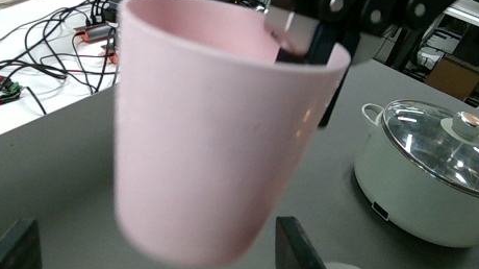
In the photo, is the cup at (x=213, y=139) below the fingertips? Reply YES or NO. NO.
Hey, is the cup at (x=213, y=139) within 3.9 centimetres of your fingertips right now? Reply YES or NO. NO.
